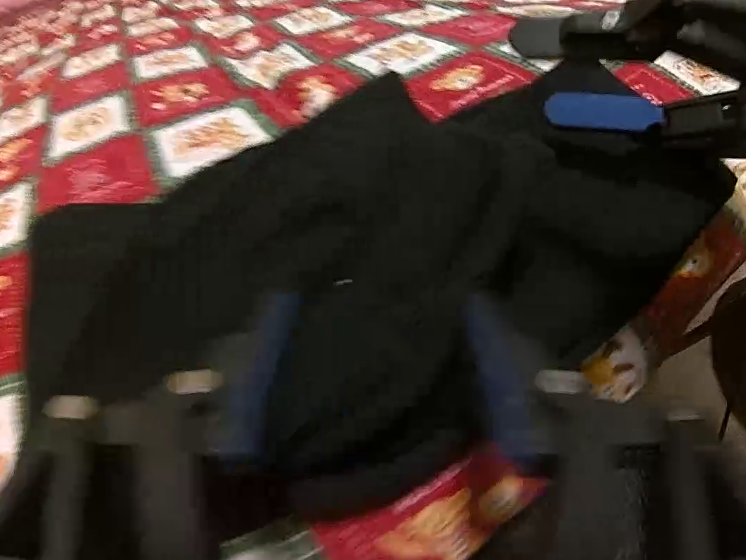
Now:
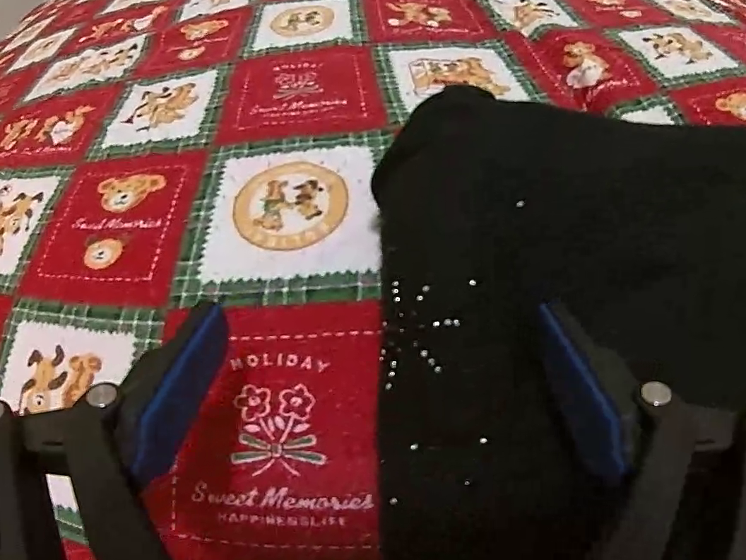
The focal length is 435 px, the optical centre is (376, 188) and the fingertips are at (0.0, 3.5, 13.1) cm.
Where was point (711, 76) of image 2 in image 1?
[429, 66]
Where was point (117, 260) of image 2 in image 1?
out of view
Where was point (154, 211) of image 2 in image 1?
[6, 302]
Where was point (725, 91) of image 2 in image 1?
[441, 73]
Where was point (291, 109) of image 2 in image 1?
[86, 199]
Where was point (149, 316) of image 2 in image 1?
[22, 377]
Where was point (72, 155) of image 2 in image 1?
out of view
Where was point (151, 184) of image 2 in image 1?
out of view
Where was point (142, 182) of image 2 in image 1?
out of view
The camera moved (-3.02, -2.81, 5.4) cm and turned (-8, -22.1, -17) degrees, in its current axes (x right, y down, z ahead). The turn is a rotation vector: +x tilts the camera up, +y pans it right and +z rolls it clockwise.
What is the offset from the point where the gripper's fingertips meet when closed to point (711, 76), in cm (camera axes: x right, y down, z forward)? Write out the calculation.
Same point in image 1: (429, 66)
Lens distortion: too large to triangulate
Depth ≈ 21.1 cm
Right of the camera ≈ 21.6 cm
Down from the camera ≈ -7.2 cm
From the fingertips = (right, down, depth) - fingertips = (21.6, -7.2, 21.1) - (0.0, 3.5, 13.1) = (21.6, -10.7, 8.0) cm
Between the fingers? no
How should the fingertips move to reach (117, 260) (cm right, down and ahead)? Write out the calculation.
Same point in image 1: out of view, so can't triangulate
Depth ≈ 16.6 cm
Right of the camera ≈ -11.5 cm
Down from the camera ≈ 3.2 cm
From the fingertips = (right, down, depth) - fingertips = (-11.5, 3.2, 16.6) - (0.0, 3.5, 13.1) = (-11.5, -0.3, 3.5) cm
Between the fingers? no
